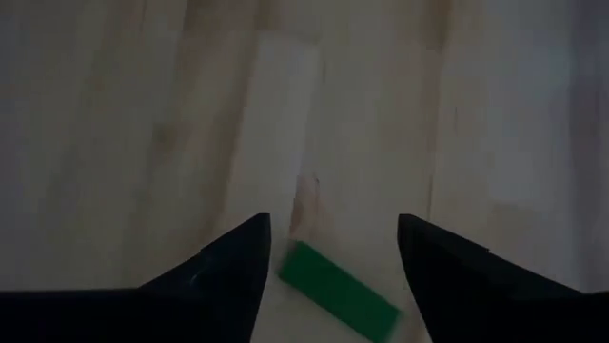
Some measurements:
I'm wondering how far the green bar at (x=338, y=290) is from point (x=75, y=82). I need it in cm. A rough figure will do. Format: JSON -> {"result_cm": 20}
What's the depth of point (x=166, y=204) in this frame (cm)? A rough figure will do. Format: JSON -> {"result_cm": 18}
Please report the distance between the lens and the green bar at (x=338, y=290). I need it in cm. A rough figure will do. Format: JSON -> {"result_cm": 18}
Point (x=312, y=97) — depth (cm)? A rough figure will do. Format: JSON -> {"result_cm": 21}
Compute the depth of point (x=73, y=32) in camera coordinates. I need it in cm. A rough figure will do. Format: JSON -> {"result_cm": 19}
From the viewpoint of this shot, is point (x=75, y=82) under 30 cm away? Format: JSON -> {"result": true}
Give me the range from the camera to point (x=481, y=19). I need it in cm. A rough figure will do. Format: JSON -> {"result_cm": 24}
